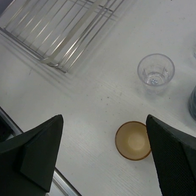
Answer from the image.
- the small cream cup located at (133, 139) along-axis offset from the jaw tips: 6.0 centimetres
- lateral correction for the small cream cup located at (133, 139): Right
